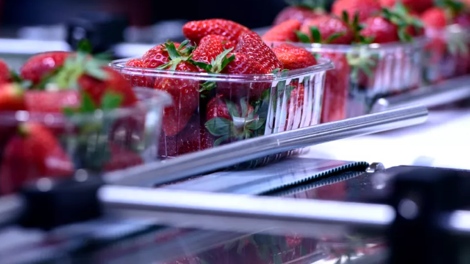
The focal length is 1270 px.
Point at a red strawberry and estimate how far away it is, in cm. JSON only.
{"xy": [32, 158], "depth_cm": 71.9}
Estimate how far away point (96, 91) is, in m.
0.757
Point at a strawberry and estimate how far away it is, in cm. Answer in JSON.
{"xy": [179, 88], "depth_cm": 91.3}
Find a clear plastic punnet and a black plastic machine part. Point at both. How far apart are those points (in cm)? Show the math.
Clear plastic punnet: at (231, 104), depth: about 91.3 cm
Black plastic machine part: at (61, 202), depth: about 67.2 cm
Difference in the image plane: about 11.1 cm
Depth difference = 91.3 - 67.2 = 24.1 cm
Total distance = sqrt(difference in the image plane^2 + depth difference^2) = sqrt(11.1^2 + 24.1^2) = 26.5 cm
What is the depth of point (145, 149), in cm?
77.4
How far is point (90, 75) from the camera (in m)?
0.765
